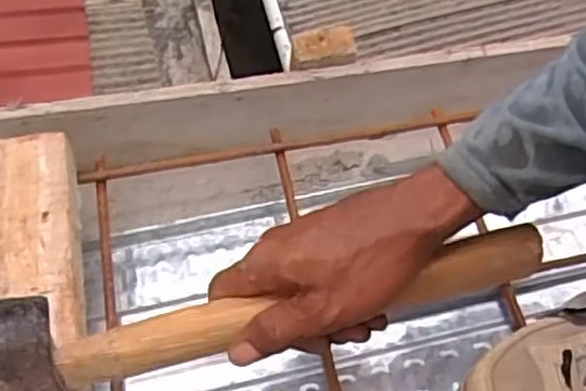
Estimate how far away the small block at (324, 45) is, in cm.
63.7
